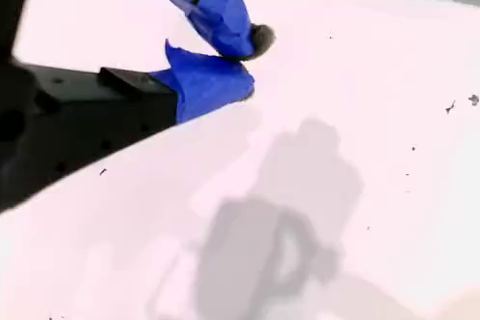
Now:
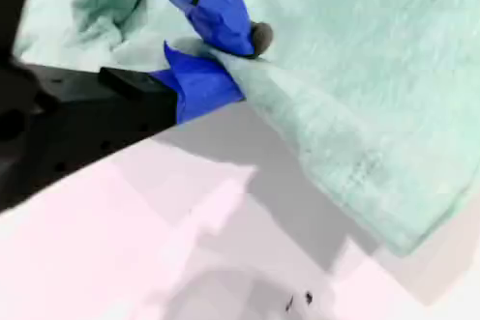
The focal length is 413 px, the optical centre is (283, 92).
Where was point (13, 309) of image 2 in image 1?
[157, 179]
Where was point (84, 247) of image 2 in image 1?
[220, 129]
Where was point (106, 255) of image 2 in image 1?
[242, 136]
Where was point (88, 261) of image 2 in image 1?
[225, 140]
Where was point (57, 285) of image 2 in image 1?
[197, 160]
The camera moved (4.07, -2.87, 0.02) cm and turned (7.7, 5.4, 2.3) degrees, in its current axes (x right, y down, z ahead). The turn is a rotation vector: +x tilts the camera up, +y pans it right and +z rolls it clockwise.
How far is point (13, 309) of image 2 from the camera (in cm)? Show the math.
Same point in image 1: (157, 179)
Lens distortion: too large to triangulate
Depth ≈ 18.5 cm
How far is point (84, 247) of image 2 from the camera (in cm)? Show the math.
Same point in image 1: (220, 129)
Lens distortion: too large to triangulate
Depth ≈ 18.7 cm
